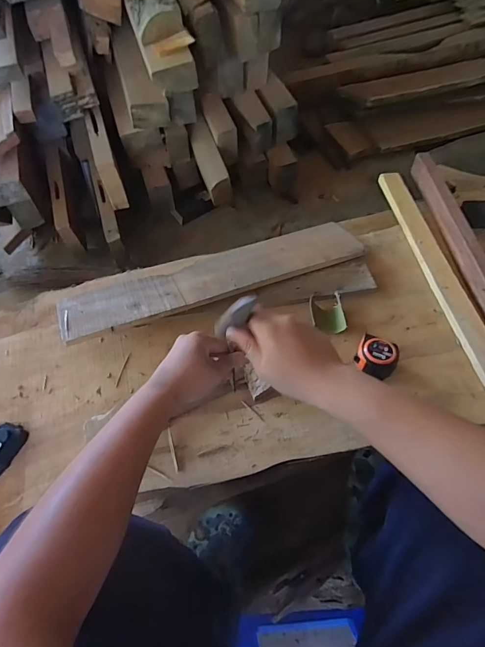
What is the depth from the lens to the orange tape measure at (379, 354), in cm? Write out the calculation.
Edge pixels: (357, 350), (397, 365)
True size across the view ≈ 7.3 cm
Apparent size = √((397 - 357)² + (365 - 350)²) = 43 px
Focal length ≈ 380 px
Depth = focal length × true size / apparent size = 380 × 7.3 / 43 = 64.5 cm
